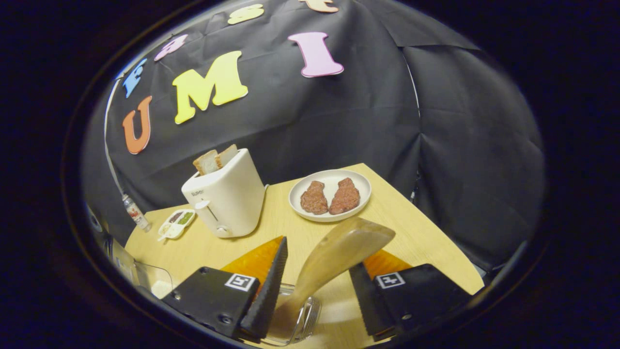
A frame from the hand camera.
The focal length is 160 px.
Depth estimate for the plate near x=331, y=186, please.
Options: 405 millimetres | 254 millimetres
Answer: 405 millimetres
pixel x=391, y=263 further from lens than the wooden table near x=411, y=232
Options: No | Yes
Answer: No
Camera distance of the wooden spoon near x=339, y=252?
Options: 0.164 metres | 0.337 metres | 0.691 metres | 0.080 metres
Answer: 0.080 metres
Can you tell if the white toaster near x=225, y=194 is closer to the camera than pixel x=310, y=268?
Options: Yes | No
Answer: No
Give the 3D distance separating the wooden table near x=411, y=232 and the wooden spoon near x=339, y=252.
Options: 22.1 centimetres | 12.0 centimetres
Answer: 22.1 centimetres
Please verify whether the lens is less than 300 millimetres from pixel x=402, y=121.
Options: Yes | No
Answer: No
